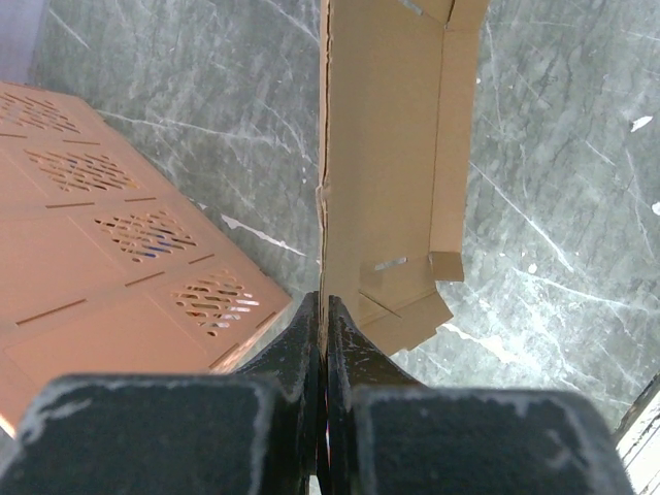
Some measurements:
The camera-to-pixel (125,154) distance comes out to 16.4 in.
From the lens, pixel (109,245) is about 11.5 in away.
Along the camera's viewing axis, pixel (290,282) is 16.6 in out.
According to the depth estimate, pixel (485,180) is 14.1 in from the camera.
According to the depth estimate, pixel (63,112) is 15.5 in from the camera.
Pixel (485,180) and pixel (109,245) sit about 12.3 in from each other.
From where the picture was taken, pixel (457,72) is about 13.5 in away.
